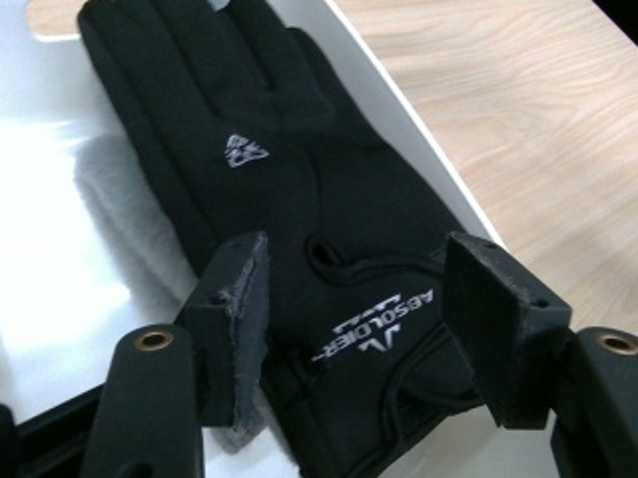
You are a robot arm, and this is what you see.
- pixel (314,212) camera range: 6.1 inches
- pixel (186,313) to pixel (615,52) straight line: 24.9 inches
- pixel (451,265) depth estimate: 3.9 inches
